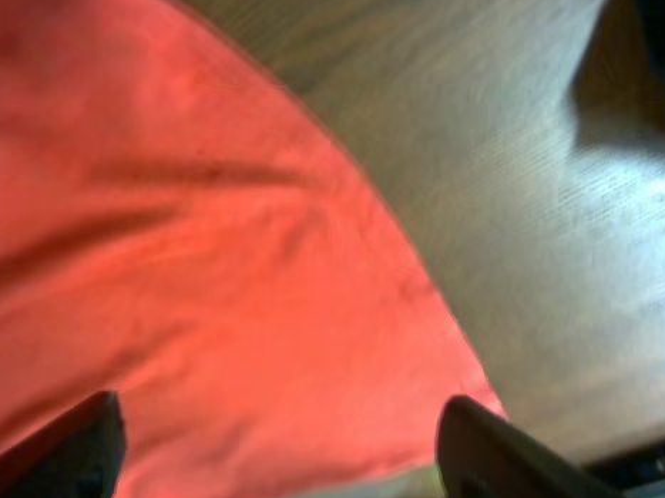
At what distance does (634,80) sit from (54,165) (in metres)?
0.238

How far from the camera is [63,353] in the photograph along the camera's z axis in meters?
0.256

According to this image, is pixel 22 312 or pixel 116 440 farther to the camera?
pixel 22 312

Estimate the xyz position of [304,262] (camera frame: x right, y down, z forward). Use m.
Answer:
(-0.015, 0.007, 0.227)

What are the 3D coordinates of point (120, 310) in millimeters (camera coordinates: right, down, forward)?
(-115, 34, 240)

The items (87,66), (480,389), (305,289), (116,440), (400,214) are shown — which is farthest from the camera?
(480,389)

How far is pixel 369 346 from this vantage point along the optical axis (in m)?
0.261

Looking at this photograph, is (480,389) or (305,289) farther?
(480,389)

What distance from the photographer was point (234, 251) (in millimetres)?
222

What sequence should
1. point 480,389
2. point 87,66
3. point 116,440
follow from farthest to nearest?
point 480,389 → point 87,66 → point 116,440

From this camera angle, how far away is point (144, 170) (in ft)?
0.642

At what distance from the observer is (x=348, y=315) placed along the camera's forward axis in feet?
0.813

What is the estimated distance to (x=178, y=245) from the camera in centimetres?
21.8

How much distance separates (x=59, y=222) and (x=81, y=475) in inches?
6.71

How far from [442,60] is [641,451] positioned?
11.72 inches

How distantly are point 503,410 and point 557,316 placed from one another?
0.078 m

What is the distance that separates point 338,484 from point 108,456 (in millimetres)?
292

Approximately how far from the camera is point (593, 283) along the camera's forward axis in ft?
0.795

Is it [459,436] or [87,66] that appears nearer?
[459,436]

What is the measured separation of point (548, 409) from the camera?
0.973 ft

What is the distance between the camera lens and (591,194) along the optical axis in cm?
21.4

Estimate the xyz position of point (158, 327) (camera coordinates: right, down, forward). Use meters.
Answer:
(-0.097, 0.044, 0.247)

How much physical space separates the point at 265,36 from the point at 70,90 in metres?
0.082
